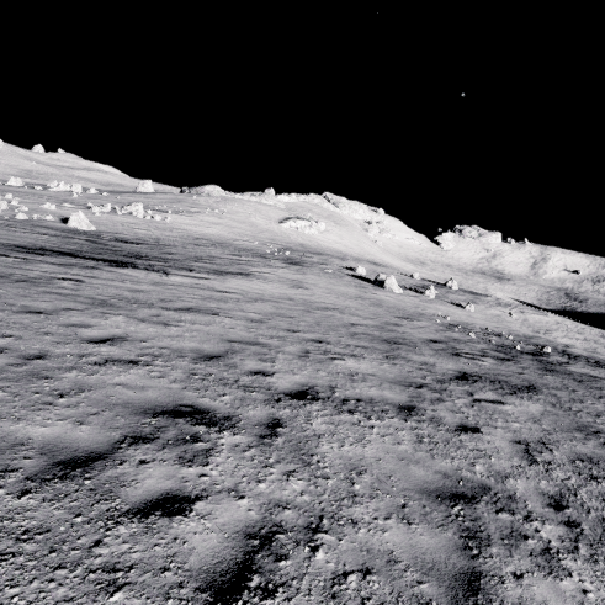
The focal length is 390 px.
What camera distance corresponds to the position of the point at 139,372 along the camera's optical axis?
688cm

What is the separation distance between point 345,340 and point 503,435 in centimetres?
538

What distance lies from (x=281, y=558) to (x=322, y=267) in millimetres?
33565

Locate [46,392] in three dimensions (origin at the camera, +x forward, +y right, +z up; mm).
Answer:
(5586, -3605, -1249)

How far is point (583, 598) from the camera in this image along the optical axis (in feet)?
13.7

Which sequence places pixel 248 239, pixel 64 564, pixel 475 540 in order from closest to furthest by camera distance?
pixel 64 564
pixel 475 540
pixel 248 239

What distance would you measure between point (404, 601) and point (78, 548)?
9.19 feet

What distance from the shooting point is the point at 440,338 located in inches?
653

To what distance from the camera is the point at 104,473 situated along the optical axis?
14.1 ft

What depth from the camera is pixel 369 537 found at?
4.30 meters

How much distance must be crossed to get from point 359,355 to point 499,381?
166 inches

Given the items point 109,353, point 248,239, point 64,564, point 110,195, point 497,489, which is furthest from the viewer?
point 110,195

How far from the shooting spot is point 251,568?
3.59 m

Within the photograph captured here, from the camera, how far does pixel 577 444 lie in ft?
27.1

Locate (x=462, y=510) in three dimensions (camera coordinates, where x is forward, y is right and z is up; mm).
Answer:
(5148, 1985, -2569)

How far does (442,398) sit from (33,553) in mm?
7889

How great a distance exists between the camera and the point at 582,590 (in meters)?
4.28

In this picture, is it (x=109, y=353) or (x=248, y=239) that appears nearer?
(x=109, y=353)

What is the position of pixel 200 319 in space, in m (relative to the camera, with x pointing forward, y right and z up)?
(11.10, -2.88, -0.46)

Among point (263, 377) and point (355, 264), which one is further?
point (355, 264)

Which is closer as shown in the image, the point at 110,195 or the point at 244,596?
the point at 244,596

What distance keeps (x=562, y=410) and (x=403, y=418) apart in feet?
17.6

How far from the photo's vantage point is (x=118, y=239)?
85.5 feet
